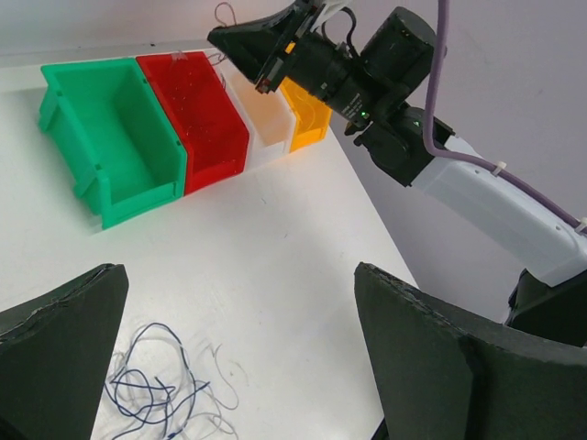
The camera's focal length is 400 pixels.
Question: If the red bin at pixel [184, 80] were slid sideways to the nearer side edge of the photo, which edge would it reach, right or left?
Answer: left

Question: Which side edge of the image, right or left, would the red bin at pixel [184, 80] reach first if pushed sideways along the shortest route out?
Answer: left

